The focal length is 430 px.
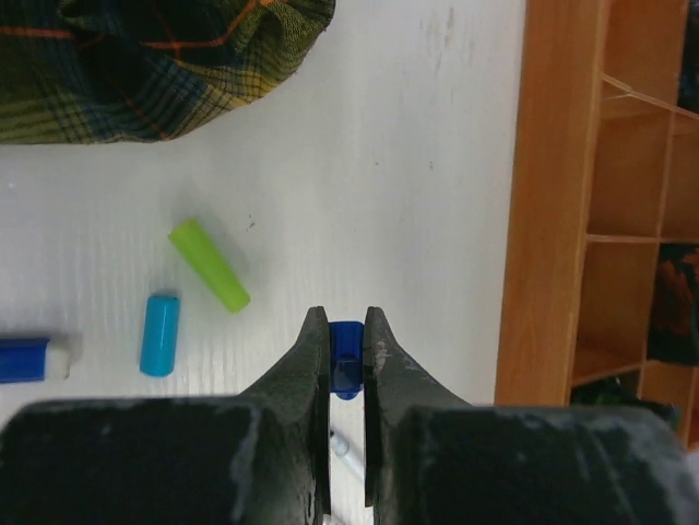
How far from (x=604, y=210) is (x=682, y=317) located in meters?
0.082

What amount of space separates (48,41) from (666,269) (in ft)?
1.094

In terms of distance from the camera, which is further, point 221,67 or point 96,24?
point 221,67

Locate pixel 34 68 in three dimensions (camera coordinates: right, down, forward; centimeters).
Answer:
(-9.7, -5.8, 12.8)

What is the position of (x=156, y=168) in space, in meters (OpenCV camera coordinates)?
(-0.075, -0.035, 0.160)

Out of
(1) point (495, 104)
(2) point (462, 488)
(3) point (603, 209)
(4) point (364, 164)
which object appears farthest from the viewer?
(3) point (603, 209)

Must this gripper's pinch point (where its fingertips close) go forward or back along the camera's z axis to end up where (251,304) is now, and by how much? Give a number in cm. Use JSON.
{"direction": "forward", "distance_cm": 3.7}

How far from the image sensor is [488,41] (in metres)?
0.238

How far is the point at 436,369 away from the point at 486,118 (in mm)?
147

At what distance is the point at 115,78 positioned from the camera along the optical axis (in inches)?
5.33

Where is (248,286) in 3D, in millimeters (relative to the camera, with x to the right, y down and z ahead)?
(-46, 10, 184)

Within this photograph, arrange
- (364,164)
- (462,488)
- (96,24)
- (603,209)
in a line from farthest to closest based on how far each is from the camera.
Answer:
(603,209), (364,164), (96,24), (462,488)

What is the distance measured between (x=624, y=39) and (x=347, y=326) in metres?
0.278

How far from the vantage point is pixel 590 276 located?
1.010ft

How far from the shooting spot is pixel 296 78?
18.4 centimetres

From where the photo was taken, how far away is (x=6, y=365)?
0.136m

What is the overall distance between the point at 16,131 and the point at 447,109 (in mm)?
187

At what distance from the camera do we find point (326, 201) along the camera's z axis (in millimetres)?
198

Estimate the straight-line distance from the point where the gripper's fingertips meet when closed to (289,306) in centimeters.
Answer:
5.4

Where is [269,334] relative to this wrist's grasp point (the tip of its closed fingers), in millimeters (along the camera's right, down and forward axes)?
(-37, 13, 42)

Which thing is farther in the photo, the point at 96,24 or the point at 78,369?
the point at 78,369

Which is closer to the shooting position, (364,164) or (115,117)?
(115,117)

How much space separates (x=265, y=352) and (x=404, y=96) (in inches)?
5.56

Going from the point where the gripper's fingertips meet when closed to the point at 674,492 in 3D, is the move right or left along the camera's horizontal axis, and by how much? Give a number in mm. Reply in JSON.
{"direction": "right", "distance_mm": 25}

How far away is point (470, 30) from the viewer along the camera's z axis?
230mm

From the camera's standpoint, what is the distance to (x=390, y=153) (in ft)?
0.700

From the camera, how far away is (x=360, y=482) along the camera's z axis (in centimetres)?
22.6
